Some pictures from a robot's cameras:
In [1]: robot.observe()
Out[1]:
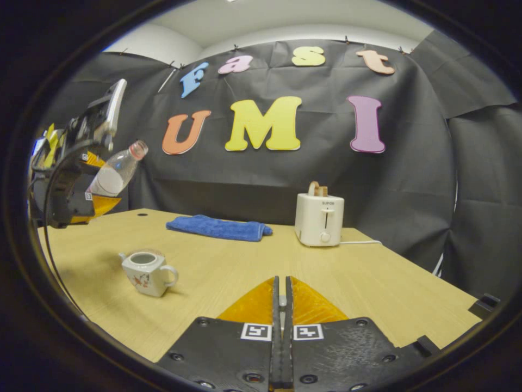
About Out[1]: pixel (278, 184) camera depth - 72.8 centimetres
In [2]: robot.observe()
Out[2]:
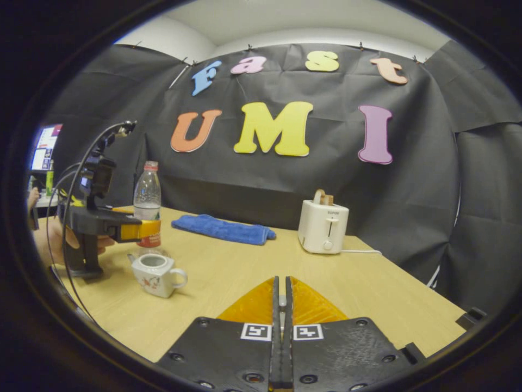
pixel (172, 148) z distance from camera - 91.1 centimetres
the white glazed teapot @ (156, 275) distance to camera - 19.1 centimetres
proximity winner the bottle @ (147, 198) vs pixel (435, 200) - the bottle @ (147, 198)
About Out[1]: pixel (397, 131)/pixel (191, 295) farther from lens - pixel (397, 131)
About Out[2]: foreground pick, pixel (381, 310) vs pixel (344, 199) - pixel (381, 310)
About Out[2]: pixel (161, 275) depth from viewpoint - 19.4 centimetres
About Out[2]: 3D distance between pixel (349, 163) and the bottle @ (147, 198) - 70.0 centimetres
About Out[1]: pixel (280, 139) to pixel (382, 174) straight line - 47.1 centimetres
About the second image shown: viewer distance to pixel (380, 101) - 56.6 centimetres
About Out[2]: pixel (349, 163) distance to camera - 64.1 centimetres
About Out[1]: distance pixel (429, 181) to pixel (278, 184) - 69.6 centimetres
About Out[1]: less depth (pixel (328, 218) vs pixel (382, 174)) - pixel (328, 218)
